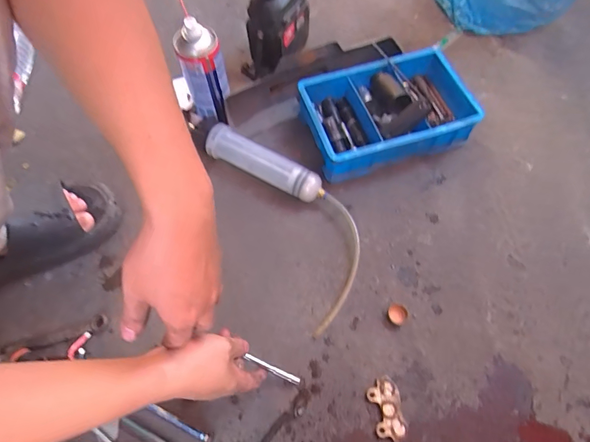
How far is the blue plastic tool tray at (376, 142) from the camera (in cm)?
64.2
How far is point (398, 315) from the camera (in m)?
0.522
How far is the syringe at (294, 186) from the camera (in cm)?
58.8
